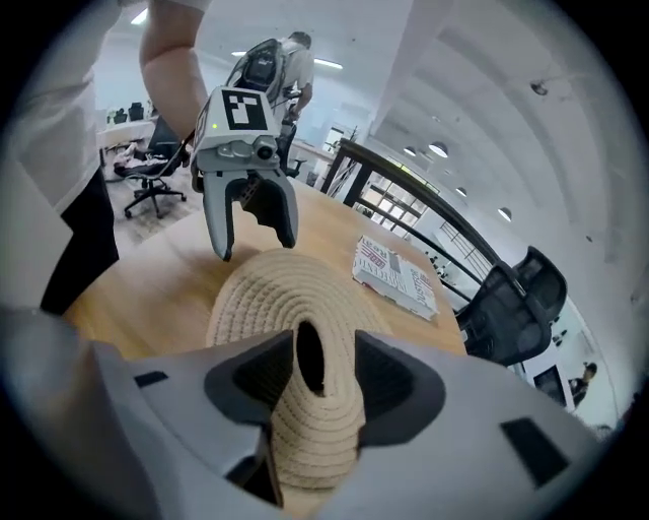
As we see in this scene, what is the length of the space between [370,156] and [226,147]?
23.24 inches

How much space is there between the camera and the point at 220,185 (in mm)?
146

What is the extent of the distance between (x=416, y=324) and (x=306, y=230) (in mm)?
403

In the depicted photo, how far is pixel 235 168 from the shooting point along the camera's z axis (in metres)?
0.155

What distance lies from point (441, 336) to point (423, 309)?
4.42 inches

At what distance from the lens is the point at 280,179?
7.85 inches

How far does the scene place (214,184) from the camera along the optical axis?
0.466 feet

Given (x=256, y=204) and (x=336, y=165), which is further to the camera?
(x=336, y=165)

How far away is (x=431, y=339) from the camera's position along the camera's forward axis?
1.108 ft

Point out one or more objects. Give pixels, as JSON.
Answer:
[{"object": "rope loop handle", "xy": [322, 401]}, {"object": "coiled lid", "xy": [266, 295]}]

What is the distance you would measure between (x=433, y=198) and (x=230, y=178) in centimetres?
78.1

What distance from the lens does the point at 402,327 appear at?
1.078 ft

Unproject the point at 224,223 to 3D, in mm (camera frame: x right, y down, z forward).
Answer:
(-104, -37, 145)

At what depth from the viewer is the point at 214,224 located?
0.458ft

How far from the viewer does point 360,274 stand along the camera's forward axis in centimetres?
37.7

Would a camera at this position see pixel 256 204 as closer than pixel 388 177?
Yes

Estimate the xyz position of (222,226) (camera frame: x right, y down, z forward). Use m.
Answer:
(-0.105, -0.034, 0.143)
